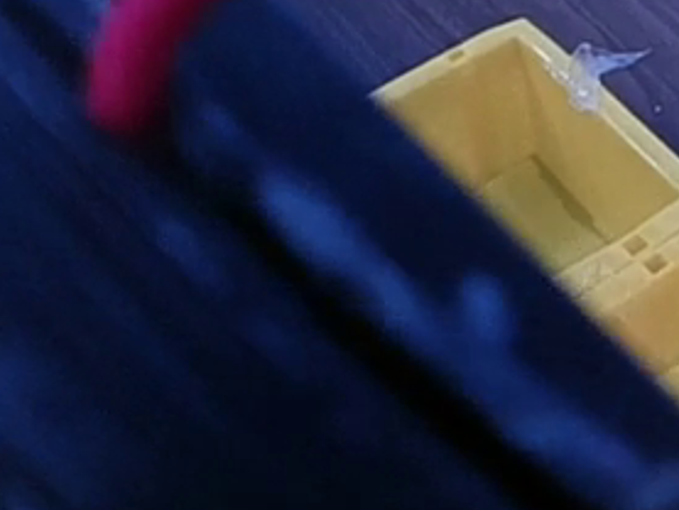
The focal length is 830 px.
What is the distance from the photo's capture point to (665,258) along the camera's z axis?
0.795ft

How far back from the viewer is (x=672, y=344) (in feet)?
0.906

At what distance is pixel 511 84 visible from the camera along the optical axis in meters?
0.319

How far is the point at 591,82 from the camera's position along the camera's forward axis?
287 millimetres

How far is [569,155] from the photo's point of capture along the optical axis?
32.4cm

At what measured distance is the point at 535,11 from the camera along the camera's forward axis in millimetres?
434

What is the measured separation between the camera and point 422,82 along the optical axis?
311 millimetres
